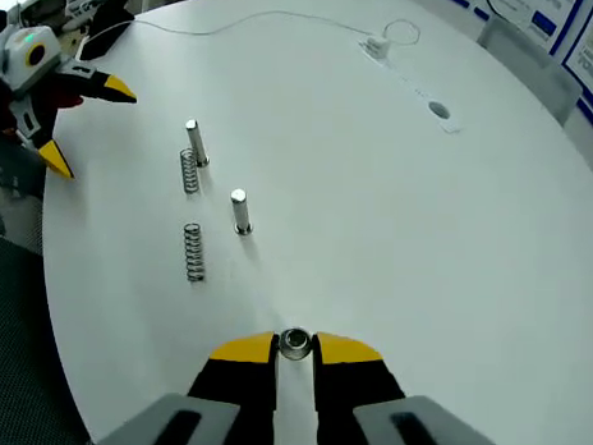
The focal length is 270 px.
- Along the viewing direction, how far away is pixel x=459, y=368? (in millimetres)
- 202 mm
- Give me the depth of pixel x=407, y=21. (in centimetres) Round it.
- 57 cm
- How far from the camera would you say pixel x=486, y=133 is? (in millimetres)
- 364 mm
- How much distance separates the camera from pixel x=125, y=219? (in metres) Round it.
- 0.24 m
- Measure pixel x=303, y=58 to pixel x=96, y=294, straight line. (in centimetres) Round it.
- 44 cm
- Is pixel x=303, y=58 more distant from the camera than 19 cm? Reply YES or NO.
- YES
